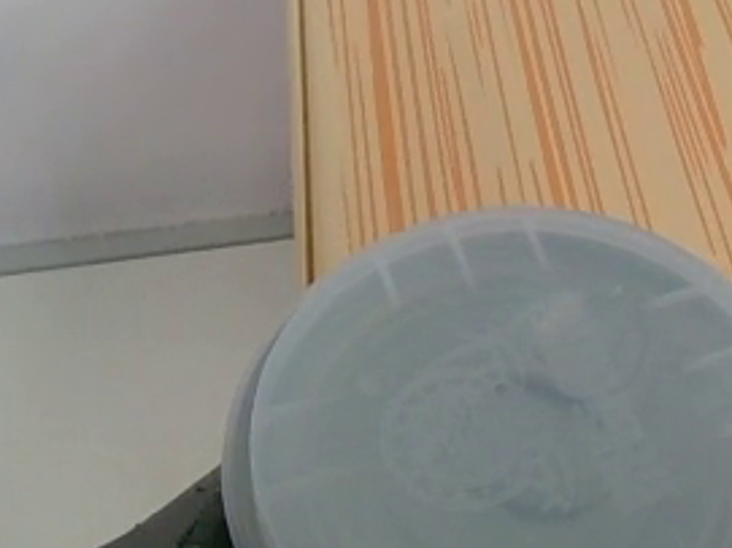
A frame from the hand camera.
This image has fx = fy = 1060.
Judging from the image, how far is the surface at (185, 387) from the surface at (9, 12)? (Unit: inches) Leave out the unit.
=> 8.9
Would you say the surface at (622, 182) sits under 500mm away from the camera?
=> yes
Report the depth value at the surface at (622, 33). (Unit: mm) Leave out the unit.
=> 361
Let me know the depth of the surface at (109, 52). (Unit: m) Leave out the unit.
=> 0.616
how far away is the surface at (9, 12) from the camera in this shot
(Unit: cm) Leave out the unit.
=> 58.9
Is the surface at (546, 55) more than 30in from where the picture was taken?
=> no
